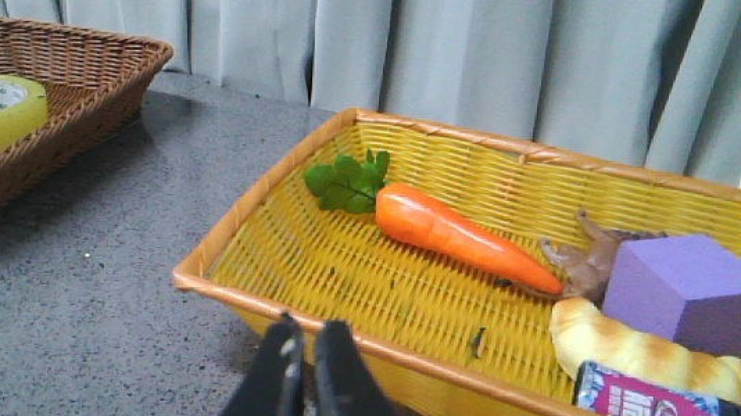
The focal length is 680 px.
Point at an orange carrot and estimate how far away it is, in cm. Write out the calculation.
Location: (415, 219)
Endpoints: (376, 203), (538, 261)
Span in pixels = √((538 - 376)² + (261 - 203)²) = 172 px
True span ≈ 12.1 cm
Distance = focal length · true span / span in pixels = 680 · 12.1 / 172 = 47.8 cm
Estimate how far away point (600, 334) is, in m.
0.384
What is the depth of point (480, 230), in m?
0.483
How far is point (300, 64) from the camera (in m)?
0.748
